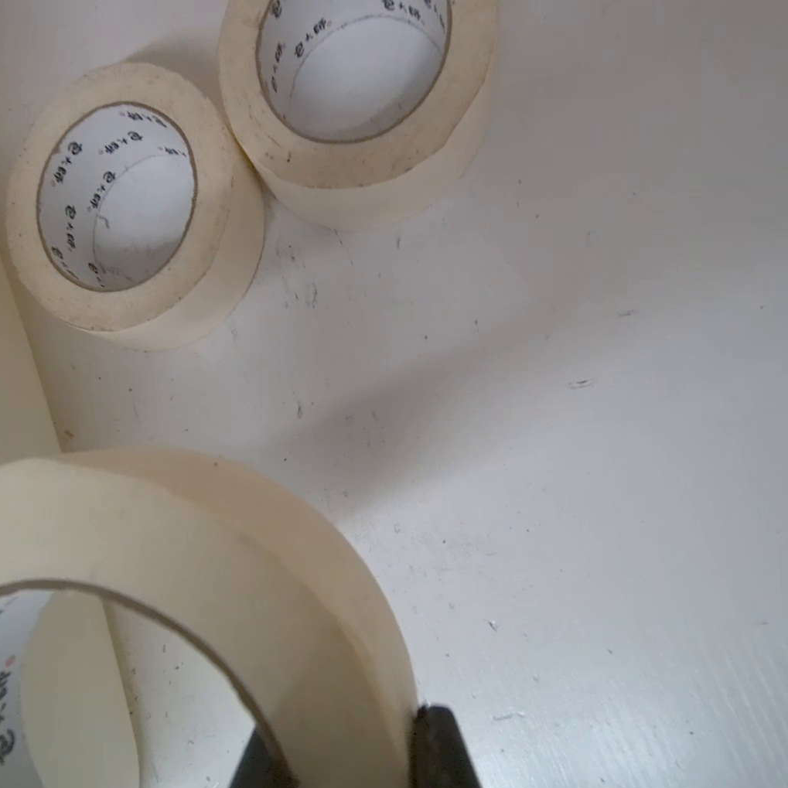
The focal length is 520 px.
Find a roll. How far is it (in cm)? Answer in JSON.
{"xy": [137, 198], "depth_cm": 27.0}
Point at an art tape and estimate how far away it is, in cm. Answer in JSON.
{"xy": [353, 82], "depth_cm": 24.9}
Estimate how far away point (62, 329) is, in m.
0.274
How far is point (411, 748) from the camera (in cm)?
8.4
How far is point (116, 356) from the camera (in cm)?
26.7
